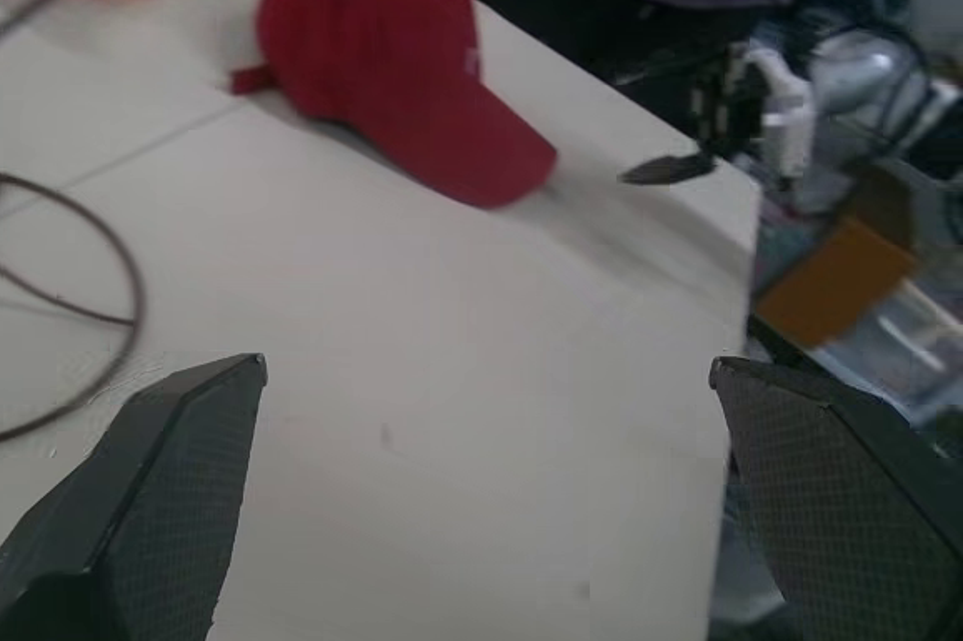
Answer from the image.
Question: Could you tell me the width of the red brim?
Answer: 5.1 in.

Question: Looking at this photo, what's the depth of the red brim?
Answer: 17.9 in.

Question: Camera-to-dark red cap range?
Answer: 16.6 in.

